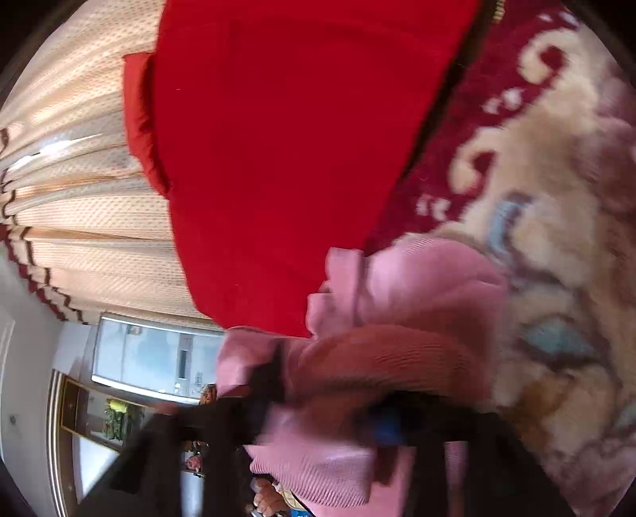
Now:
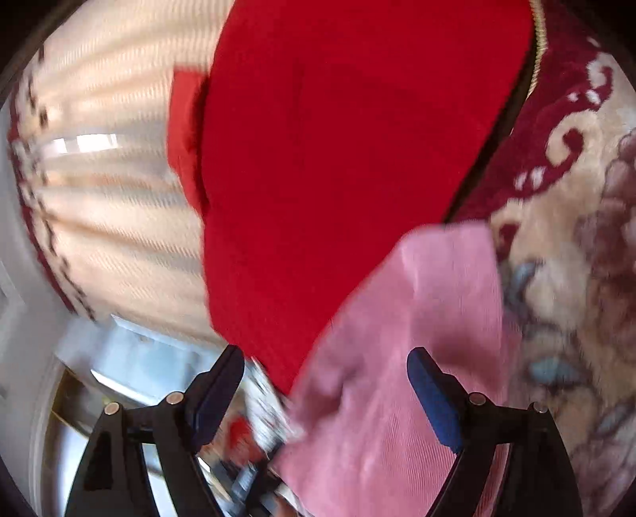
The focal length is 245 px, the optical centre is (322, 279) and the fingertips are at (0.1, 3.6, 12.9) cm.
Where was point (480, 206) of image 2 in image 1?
[447, 140]
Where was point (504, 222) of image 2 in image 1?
[477, 153]
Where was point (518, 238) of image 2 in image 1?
[496, 170]
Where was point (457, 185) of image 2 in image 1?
[418, 125]
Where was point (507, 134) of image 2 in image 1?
[472, 61]
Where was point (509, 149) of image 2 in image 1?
[475, 75]
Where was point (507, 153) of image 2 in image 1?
[473, 78]
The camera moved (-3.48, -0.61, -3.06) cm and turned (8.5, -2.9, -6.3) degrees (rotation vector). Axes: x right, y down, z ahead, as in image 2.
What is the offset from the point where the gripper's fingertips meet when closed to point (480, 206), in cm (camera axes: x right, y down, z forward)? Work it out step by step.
Same point in image 1: (447, 140)
Lens distortion: too large to triangulate
Depth by eye ~ 19.7 cm
Right of the camera ~ 15.7 cm
Down from the camera ~ -7.3 cm
From the fingertips = (right, down, depth) - fingertips = (15.7, -7.3, 19.7) - (0.1, 3.6, 12.9) = (15.6, -10.9, 6.8) cm
Between the fingers? no
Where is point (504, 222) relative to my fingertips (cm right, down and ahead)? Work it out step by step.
Same point in image 1: (477, 153)
Lens distortion: too large to triangulate
Depth by eye ~ 16.1 cm
Right of the camera ~ 15.5 cm
Down from the camera ~ -4.9 cm
From the fingertips = (right, down, depth) - fingertips = (15.5, -4.9, 16.1) - (0.1, 3.6, 12.9) = (15.4, -8.5, 3.2) cm
Between the fingers? no
